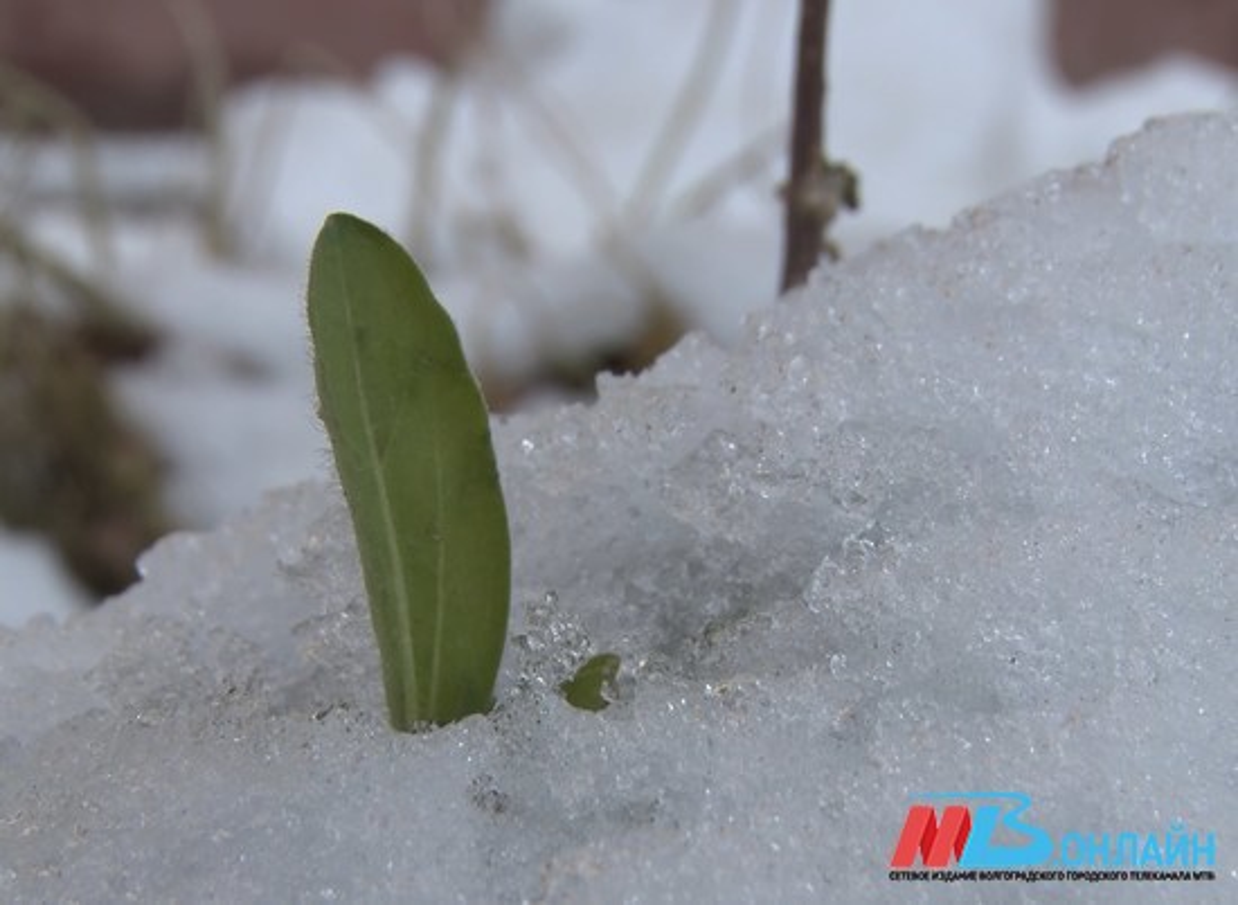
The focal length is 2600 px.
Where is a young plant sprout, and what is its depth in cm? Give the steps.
Pixel: (413, 471)
Edge pixels: (359, 219), (462, 714)
Size in the image = √((462 - 359)² + (714 - 219)²) = 506 px
Physical size ≈ 6.0 cm
Depth = focal length · physical size / size in the image = 2600 · 6.0 / 506 = 30.8 cm
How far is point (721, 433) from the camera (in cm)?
33.8
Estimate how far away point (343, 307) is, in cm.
30.4
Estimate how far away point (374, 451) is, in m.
0.31
